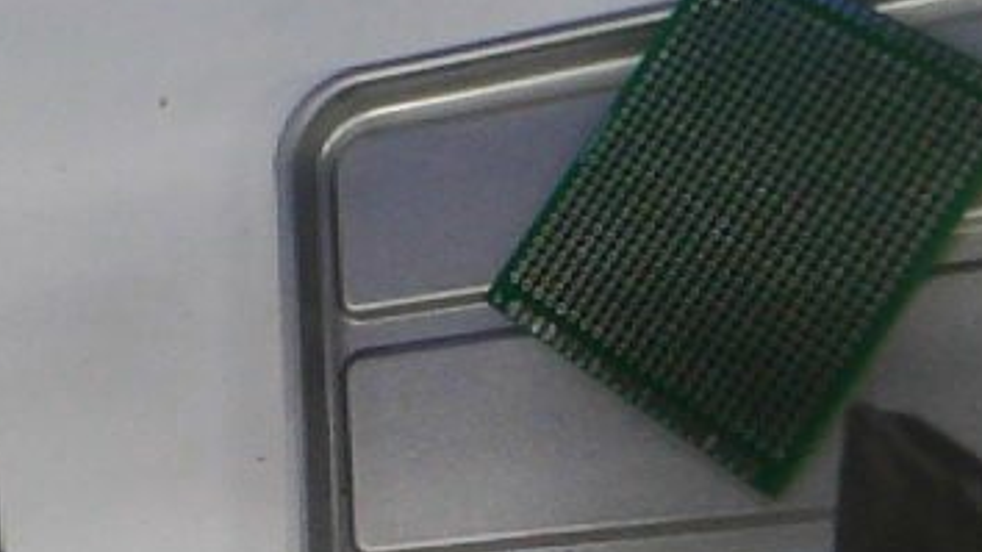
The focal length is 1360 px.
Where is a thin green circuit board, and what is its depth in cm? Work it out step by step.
Pixel: (778, 176)
Opposite edges: (632, 398), (884, 15)
Apparent size = √((884 - 632)² + (398 - 15)²) = 458 px
Physical size ≈ 8.1 cm
Distance = focal length × physical size / apparent size = 1360 × 8.1 / 458 = 24.1 cm
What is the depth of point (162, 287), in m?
0.281
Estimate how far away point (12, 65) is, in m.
0.313
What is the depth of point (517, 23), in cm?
27.6
